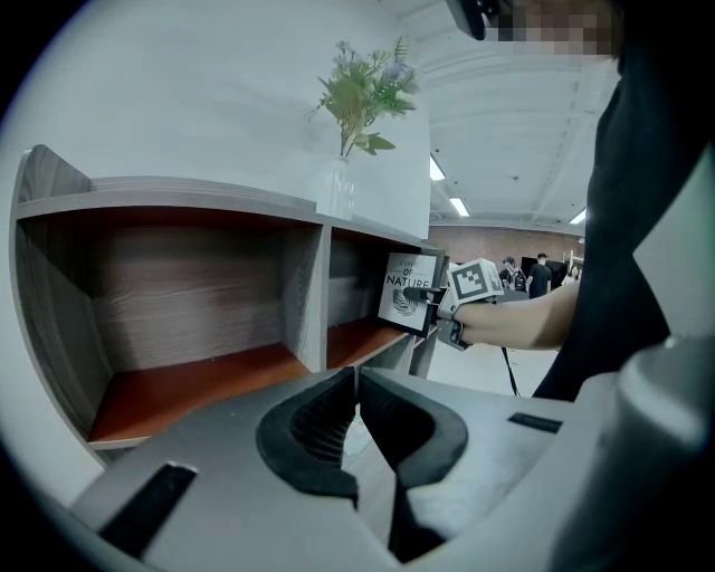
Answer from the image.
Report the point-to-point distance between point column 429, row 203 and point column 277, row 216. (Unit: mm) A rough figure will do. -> 828
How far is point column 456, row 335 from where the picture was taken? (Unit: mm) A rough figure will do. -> 290
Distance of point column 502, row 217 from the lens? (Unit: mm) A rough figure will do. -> 4381
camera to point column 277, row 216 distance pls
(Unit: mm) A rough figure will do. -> 147
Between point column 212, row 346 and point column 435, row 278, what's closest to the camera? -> point column 212, row 346
